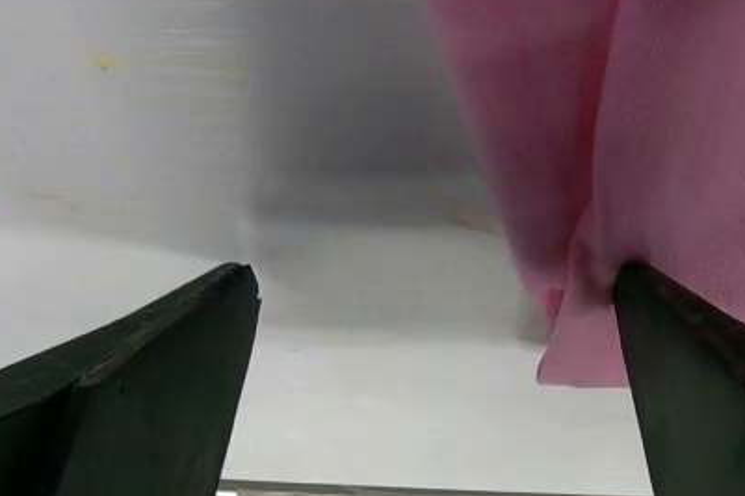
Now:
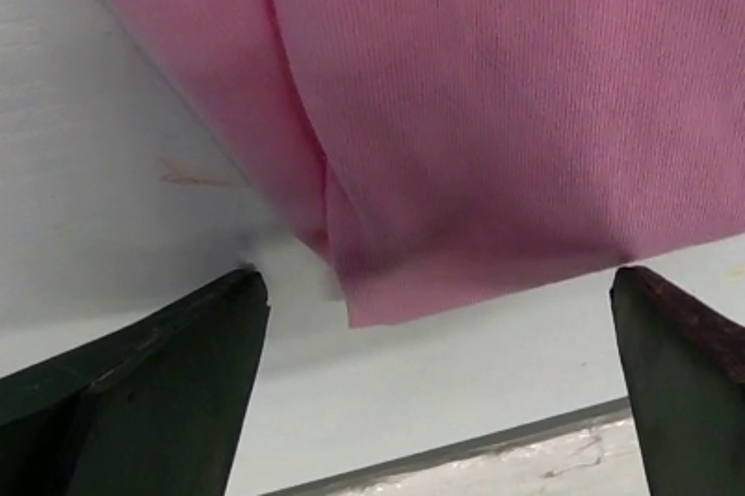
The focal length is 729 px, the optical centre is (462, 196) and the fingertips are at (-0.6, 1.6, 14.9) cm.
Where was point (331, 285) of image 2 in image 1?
[531, 326]
